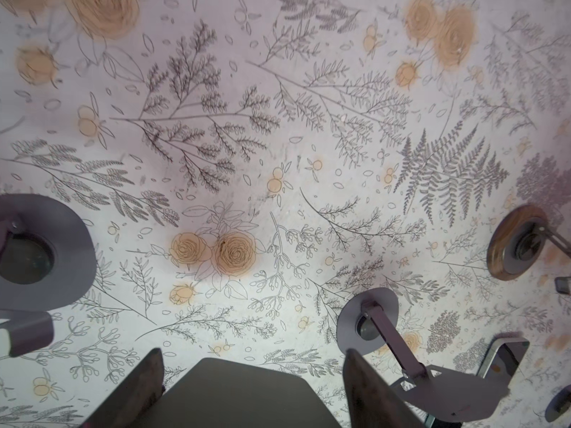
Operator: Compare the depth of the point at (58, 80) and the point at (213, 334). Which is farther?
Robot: the point at (213, 334)
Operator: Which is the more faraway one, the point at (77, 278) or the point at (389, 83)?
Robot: the point at (389, 83)
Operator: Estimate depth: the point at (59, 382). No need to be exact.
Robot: 172 mm
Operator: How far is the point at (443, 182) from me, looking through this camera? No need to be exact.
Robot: 279 mm
